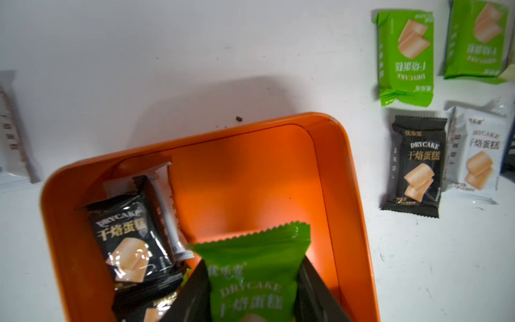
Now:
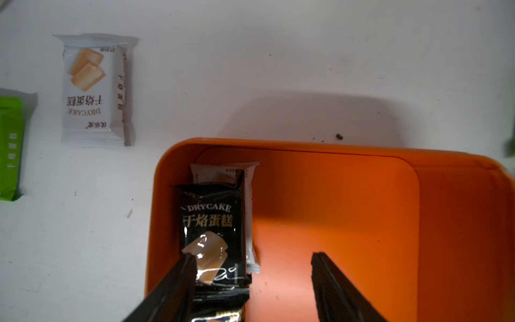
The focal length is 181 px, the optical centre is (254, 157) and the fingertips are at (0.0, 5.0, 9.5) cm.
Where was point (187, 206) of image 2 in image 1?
[96, 223]
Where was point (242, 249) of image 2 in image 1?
[162, 244]
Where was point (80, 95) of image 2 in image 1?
out of view
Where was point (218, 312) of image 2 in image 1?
[155, 301]
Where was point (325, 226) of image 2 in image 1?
[243, 197]
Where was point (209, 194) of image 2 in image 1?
[113, 206]
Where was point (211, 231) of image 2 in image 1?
[128, 237]
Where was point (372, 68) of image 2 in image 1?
[253, 49]
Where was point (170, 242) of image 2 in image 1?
[93, 259]
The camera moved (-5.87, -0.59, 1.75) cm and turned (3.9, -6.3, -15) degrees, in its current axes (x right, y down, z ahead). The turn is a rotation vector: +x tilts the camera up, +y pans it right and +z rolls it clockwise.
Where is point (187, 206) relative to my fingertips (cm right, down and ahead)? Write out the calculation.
In image 1: (96, 223)
Lens distortion: small
Without the rotation = (96, 223) rotated by (-3.9, 6.3, 15) degrees = (114, 192)
Disparity in x = 114 - 187 = -73 px
Pixels from centre = 114 - 254 = -140 px
Depth = (focal length · move right - pixels from centre · move ahead) / disparity = (181 · (-5.87) - (-140) · 1.75) / (-73) = (-1062.47 - (-245)) / (-73) = -817.47 / (-73) = 11.2 cm
Right of the camera ≈ -4.2 cm
Down from the camera ≈ 2.8 cm
Offset = (right, down, depth) - fingertips = (-4.2, 2.8, 11.2) - (0.0, 5.0, 9.5) = (-4.2, -2.2, 1.7) cm
Is that point where the fingertips would close? no
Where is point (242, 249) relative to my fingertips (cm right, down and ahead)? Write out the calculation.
In image 1: (162, 244)
Lens distortion: small
Without the rotation = (162, 244) rotated by (-3.9, 6.3, 15) degrees = (163, 230)
Disparity in x = 163 - 242 = -79 px
Pixels from centre = 163 - 254 = -91 px
Depth = (focal length · move right - pixels from centre · move ahead) / disparity = (181 · (-5.87) - (-91) · 1.75) / (-79) = (-1062.47 - (-159.25)) / (-79) = -903.22 / (-79) = 11.4 cm
Right of the camera ≈ -0.8 cm
Down from the camera ≈ 5.4 cm
Offset = (right, down, depth) - fingertips = (-0.8, 5.4, 11.4) - (0.0, 5.0, 9.5) = (-0.8, 0.4, 1.9) cm
Is that point where the fingertips would close? maybe
